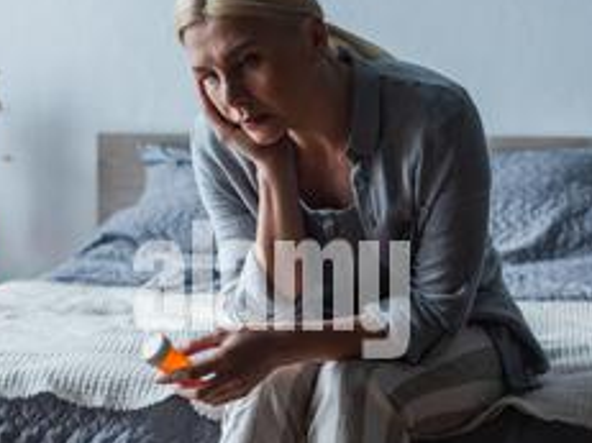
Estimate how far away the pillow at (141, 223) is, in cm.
310.0
